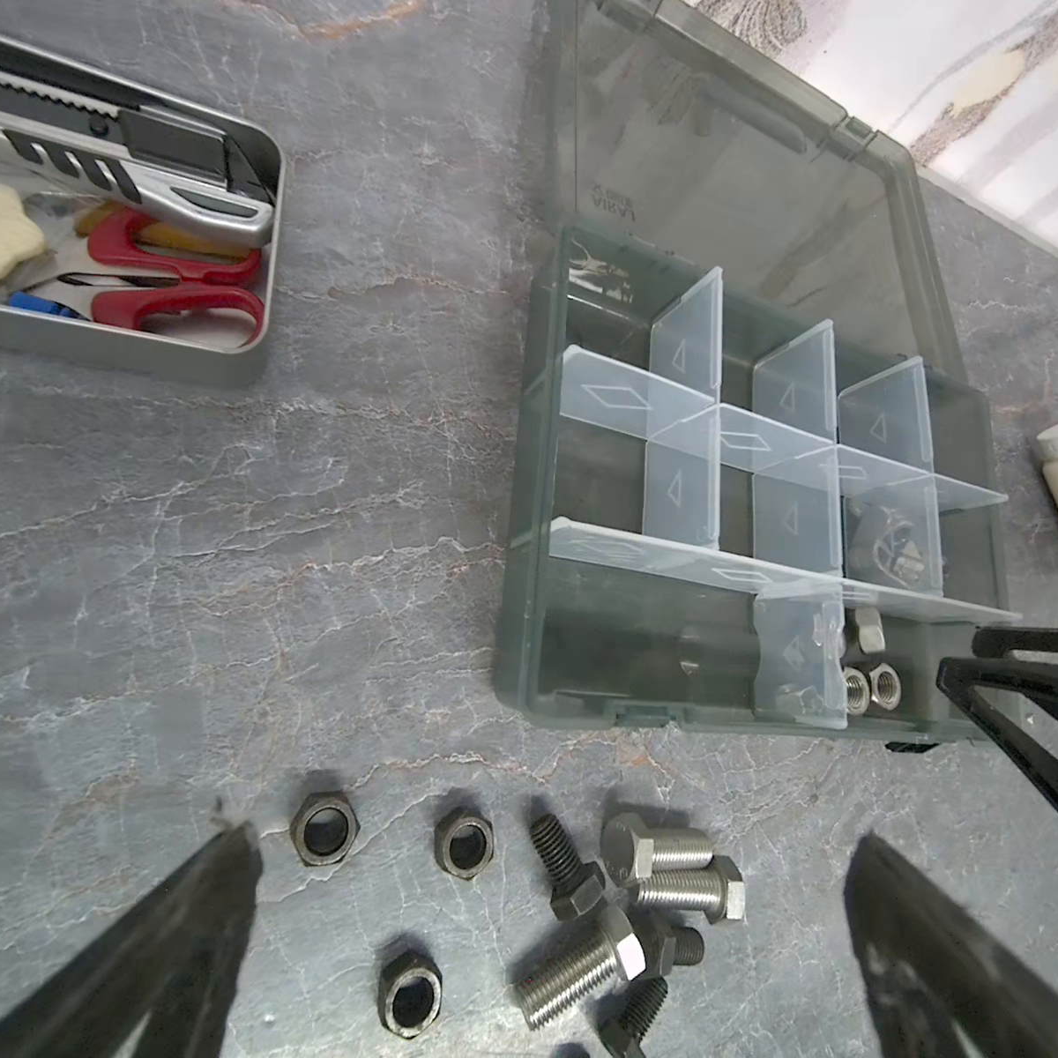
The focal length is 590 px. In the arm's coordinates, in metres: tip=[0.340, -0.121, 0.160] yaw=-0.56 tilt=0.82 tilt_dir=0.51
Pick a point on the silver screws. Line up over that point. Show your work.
Silver screws: pixel (664, 857)
Spot straight below the gripper: (366, 748)
Offset right in the picture ≈ 0.123 m
Offset up in the picture ≈ -0.046 m
Picture right, in the arm's axes = (cos(yaw), sin(yaw)) = (cos(-0.56), sin(-0.56)) = (0.847, -0.531)
Picture up, in the arm's axes = (-sin(yaw), cos(yaw)) = (0.531, 0.847)
Move = offset right · picture right + offset up · picture up = 0.123 · (0.847, -0.531) + (-0.046) · (0.531, 0.847) = (0.080, -0.104) m
Goal = tip + move = (0.340, -0.121) + (0.080, -0.104) = (0.420, -0.225) m
Distance to move = √(0.080² + (-0.104)²) = 0.131 m
Already lined up (within 0.02 m)? 0.131 ≥ 0.02, so no
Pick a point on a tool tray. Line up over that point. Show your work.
Tool tray: pixel (197, 361)
Spot straight below the gripper: (366, 748)
Offset right in the picture ≈ -0.070 m
Offset up in the picture ≈ 0.125 m
Picture right, in the arm's axes = (cos(yaw), sin(yaw)) = (cos(-0.56), sin(-0.56)) = (0.847, -0.531)
Picture up, in the arm's axes = (-sin(yaw), cos(yaw)) = (0.531, 0.847)
Move = offset right · picture right + offset up · picture up = -0.070 · (0.847, -0.531) + 0.125 · (0.531, 0.847) = (0.007, 0.143) m
Goal = tip + move = (0.340, -0.121) + (0.007, 0.143) = (0.347, 0.022) m
Distance to move = √(0.007² + 0.143²) = 0.143 m
Already lined up (within 0.02 m)? 0.143 ≥ 0.02, so no
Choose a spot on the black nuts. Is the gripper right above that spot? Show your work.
Black nuts: pixel (326, 830)
Spot straight below the gripper: (366, 748)
Offset right in the picture ≈ -0.012 m
Offset up in the picture ≈ -0.025 m
Picture right, in the arm's axes = (cos(yaw), sin(yaw)) = (cos(-0.56), sin(-0.56)) = (0.847, -0.531)
Picture up, in the arm's axes = (-sin(yaw), cos(yaw)) = (0.531, 0.847)
Move = offset right · picture right + offset up · picture up = -0.012 · (0.847, -0.531) + (-0.025) · (0.531, 0.847) = (-0.023, -0.015) m
Goal = tip + move = (0.340, -0.121) + (-0.023, -0.015) = (0.317, -0.136) m
Distance to move = √((-0.023)² + (-0.015)²) = 0.027 m
Lined up (within 0.02 m)? 0.027 ≥ 0.02, so no
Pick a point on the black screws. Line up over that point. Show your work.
Black screws: pixel (564, 860)
Spot straight below the gripper: (366, 748)
Offset right in the picture ≈ 0.077 m
Offset up in the picture ≈ -0.042 m
Picture right, in the arm's axes = (cos(yaw), sin(yaw)) = (cos(-0.56), sin(-0.56)) = (0.847, -0.531)
Picture up, in the arm's axes = (-sin(yaw), cos(yaw)) = (0.531, 0.847)
Move = offset right · picture right + offset up · picture up = 0.077 · (0.847, -0.531) + (-0.042) · (0.531, 0.847) = (0.043, -0.076) m
Goal = tip + move = (0.340, -0.121) + (0.043, -0.076) = (0.383, -0.197) m
Distance to move = √(0.043² + (-0.076)²) = 0.087 m
Already lined up (within 0.02 m)? 0.087 ≥ 0.02, so no
